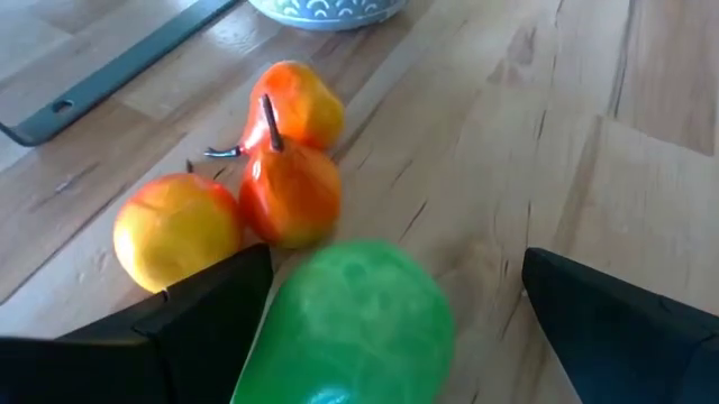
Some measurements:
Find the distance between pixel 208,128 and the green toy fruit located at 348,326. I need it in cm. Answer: Roughly 9.1 centimeters
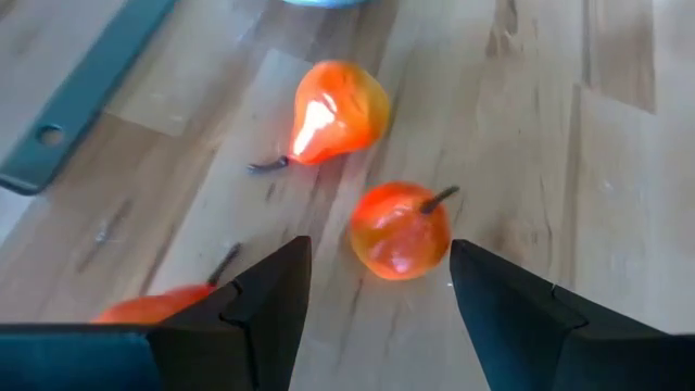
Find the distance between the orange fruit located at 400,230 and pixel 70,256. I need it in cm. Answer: Roughly 9.9 centimeters
